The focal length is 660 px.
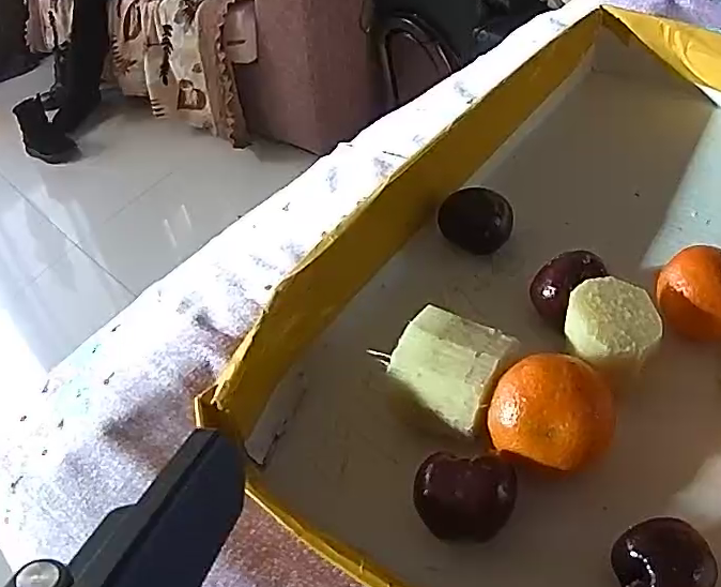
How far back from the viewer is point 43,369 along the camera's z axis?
52.18 inches

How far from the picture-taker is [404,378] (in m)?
0.195

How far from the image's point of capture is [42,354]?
1.354 meters

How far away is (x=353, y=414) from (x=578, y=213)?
0.132 meters

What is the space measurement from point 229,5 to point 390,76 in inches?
17.02

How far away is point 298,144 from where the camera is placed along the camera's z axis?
161.1 cm

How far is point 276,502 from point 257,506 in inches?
1.57

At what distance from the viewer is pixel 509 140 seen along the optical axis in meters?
0.302

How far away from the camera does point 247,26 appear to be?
1.435 meters

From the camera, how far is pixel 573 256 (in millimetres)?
224

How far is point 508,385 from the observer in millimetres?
182

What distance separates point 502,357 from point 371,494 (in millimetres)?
59

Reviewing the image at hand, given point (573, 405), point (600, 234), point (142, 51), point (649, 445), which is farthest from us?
point (142, 51)

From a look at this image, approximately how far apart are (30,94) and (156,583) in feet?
8.623

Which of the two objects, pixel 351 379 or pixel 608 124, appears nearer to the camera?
pixel 351 379

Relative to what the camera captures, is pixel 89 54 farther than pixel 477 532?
Yes

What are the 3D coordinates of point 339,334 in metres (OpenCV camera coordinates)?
(-0.008, 0.015, 0.238)

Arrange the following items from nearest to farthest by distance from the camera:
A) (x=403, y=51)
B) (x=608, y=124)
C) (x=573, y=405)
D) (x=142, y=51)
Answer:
(x=573, y=405), (x=608, y=124), (x=403, y=51), (x=142, y=51)

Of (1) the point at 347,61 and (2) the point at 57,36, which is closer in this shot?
(1) the point at 347,61

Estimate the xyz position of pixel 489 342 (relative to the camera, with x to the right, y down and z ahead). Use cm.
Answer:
(3.8, 1.5, 19.5)

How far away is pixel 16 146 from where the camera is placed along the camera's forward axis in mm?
1999

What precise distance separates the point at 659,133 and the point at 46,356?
137.1 cm

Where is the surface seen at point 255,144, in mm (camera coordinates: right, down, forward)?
(-292, -389, 1723)
